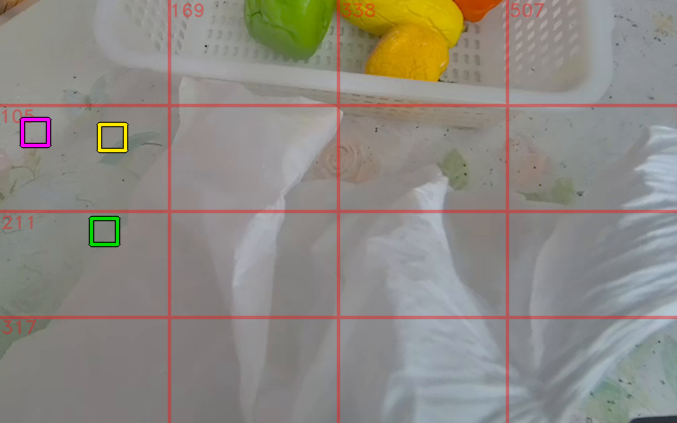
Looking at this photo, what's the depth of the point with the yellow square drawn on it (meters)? 0.386
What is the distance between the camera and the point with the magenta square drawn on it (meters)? 0.382
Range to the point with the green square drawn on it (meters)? 0.363
